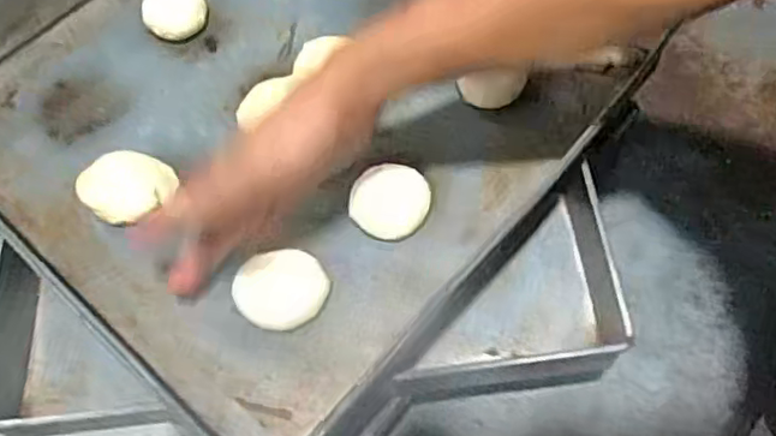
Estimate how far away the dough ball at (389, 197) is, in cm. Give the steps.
Opposite edges: (348, 202), (431, 202)
Actual size ≈ 6.1 cm
Size in pixels = 431 - 348 = 83 px
Focal length ≈ 730 px
Depth = focal length · actual size / size in pixels = 730 · 6.1 / 83 = 53.7 cm
